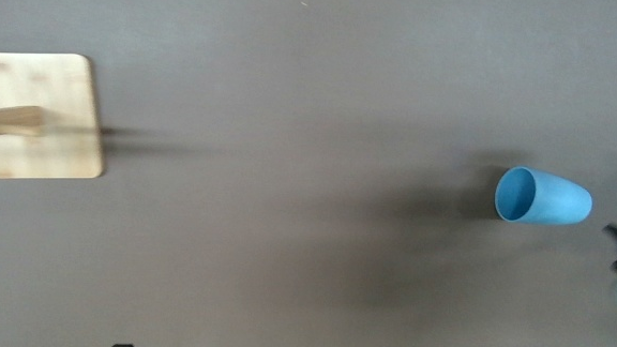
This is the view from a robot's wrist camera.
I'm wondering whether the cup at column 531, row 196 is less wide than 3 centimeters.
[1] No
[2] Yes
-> 1
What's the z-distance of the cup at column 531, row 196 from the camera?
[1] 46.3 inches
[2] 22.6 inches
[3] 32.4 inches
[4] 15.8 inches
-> 2
